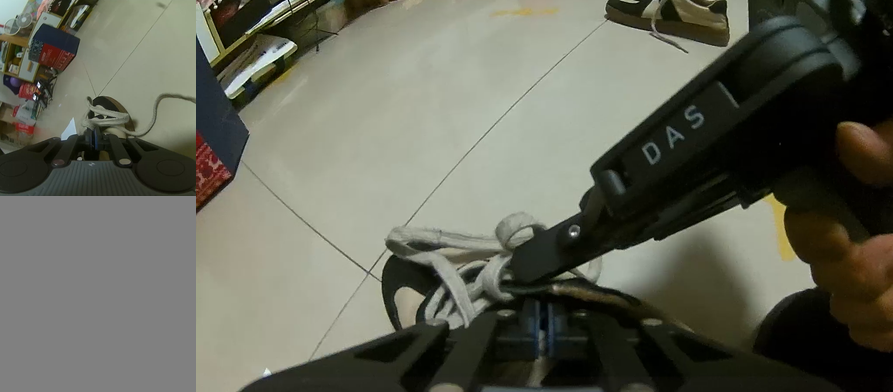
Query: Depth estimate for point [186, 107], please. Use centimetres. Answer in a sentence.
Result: It's about 12.3 cm away.
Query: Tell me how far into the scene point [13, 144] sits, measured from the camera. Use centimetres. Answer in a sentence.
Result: It's roughly 175.2 cm from the lens.
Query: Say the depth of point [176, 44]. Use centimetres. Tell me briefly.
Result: Somewhere near 15.4 cm.
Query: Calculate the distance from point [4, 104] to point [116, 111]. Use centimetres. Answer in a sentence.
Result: I'd say 208.2 cm.
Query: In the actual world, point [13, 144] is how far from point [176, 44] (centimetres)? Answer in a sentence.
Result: I get 275.3 cm.
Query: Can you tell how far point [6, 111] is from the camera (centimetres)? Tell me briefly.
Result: Looks like 144.4 cm.
